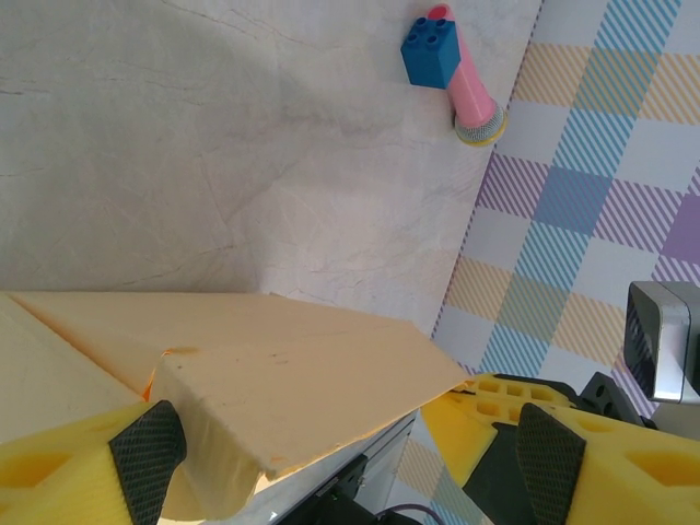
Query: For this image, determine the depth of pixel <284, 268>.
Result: Estimated at 297 mm.
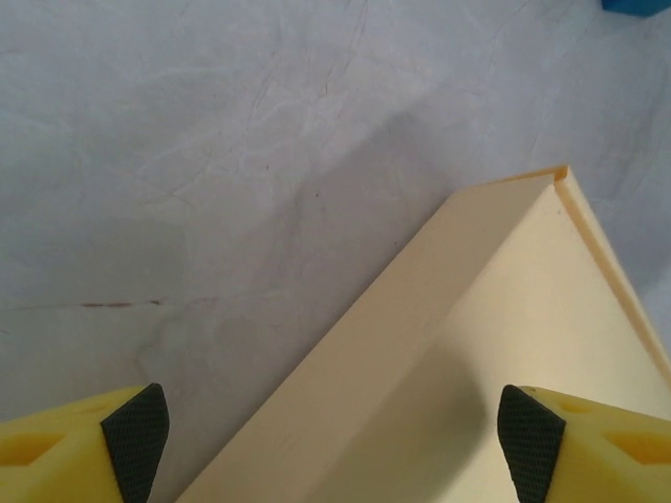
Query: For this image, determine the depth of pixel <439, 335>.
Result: Estimated at 88 mm.
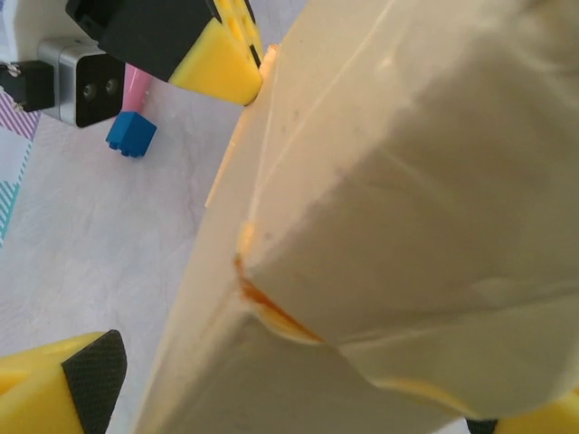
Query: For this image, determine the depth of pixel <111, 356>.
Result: Estimated at 87 mm.
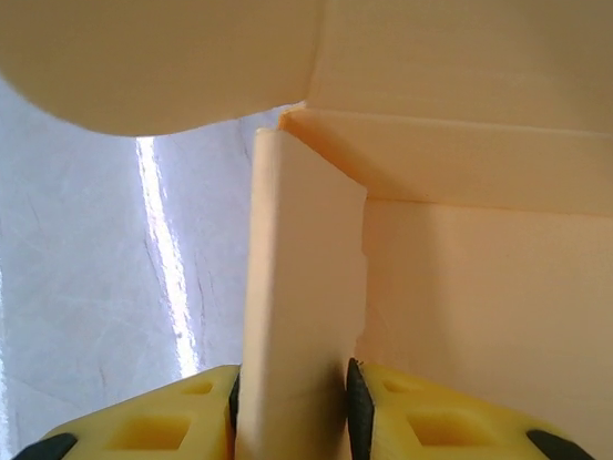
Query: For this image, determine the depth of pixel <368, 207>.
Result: Estimated at 139 mm.
